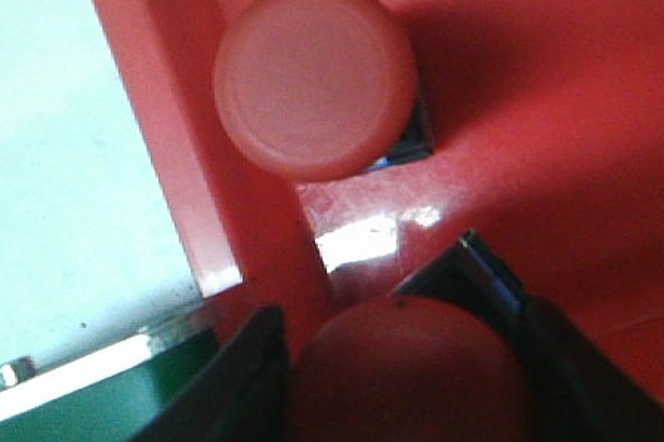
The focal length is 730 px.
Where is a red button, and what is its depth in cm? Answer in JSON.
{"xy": [317, 74], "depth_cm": 13.8}
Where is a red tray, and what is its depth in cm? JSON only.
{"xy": [638, 5], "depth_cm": 20.3}
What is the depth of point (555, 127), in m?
0.206
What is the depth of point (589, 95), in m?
0.204
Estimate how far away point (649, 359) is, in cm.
18.4
